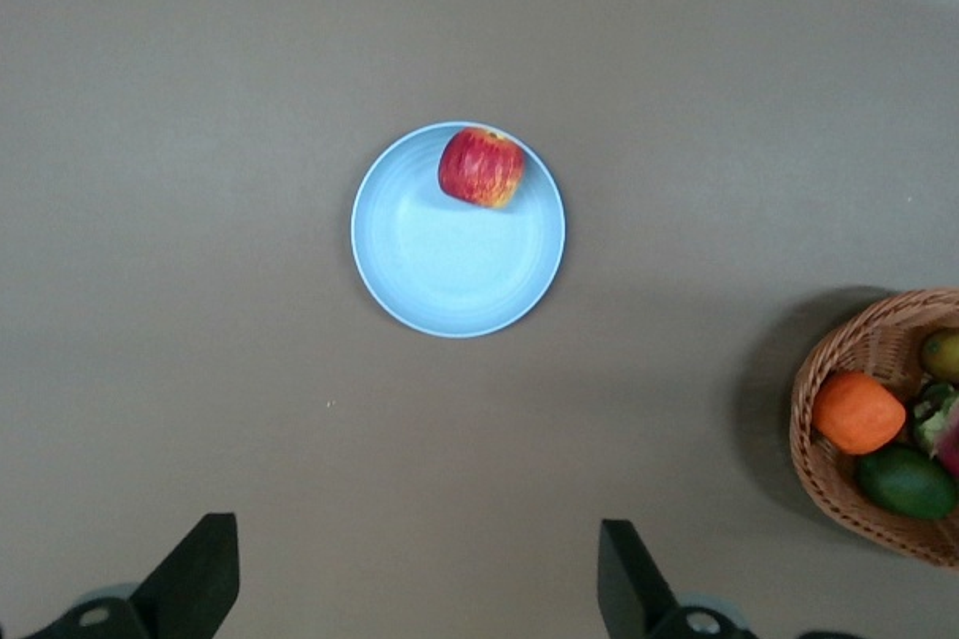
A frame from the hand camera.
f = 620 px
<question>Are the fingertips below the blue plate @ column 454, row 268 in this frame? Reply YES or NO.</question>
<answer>YES.</answer>
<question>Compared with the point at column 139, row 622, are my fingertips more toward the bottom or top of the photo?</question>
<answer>The fingertips are closer to the top edge than the point at column 139, row 622.</answer>
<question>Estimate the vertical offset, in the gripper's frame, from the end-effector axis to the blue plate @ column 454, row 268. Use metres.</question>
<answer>Shift 0.077 m up.</answer>
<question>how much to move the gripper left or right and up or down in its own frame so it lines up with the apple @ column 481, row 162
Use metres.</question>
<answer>Move the gripper 0.030 m to the right and 0.165 m up.</answer>
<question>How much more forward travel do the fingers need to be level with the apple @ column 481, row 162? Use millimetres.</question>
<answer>Approx. 364 mm.</answer>
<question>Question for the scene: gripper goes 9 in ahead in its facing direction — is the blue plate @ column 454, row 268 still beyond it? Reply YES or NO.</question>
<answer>YES</answer>
